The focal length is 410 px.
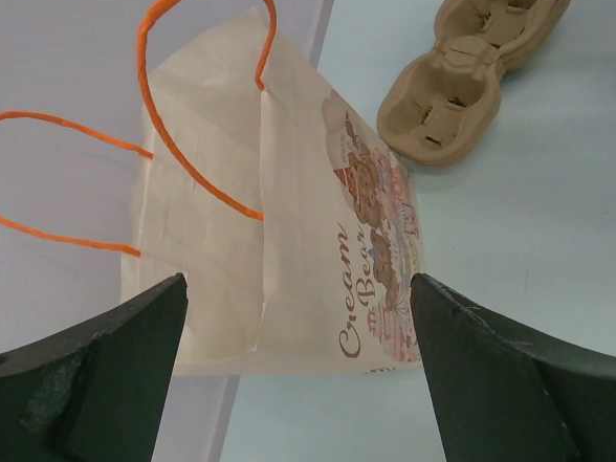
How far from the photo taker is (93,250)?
0.397 meters

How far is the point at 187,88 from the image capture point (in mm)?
317

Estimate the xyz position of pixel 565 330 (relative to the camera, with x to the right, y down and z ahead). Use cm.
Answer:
(21.2, 8.2, 33.5)

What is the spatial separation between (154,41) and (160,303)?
40.0 centimetres

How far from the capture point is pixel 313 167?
0.256m

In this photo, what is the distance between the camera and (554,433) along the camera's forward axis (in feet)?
0.216

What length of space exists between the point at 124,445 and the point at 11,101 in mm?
354

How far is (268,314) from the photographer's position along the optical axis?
0.185 m

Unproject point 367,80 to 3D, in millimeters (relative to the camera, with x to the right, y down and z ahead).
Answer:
(77, -196, 537)

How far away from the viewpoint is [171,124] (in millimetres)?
318

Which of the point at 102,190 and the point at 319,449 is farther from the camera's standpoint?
the point at 319,449

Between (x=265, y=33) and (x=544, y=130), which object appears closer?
(x=265, y=33)

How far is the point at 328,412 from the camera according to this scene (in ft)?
1.435

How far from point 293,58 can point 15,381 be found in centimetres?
25.7

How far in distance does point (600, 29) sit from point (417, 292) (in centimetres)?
39.4

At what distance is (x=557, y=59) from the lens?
1.308 feet

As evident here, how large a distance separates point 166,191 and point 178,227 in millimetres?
28

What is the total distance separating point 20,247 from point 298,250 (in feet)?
0.912

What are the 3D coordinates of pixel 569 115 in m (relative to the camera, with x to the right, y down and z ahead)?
(0.241, -0.106, 0.379)

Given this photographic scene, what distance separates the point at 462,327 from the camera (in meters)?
0.103

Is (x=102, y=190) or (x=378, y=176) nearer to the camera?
(x=378, y=176)

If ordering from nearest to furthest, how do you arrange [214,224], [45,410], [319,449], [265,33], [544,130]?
[45,410] → [265,33] → [214,224] → [544,130] → [319,449]

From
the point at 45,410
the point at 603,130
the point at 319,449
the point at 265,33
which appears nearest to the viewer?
the point at 45,410
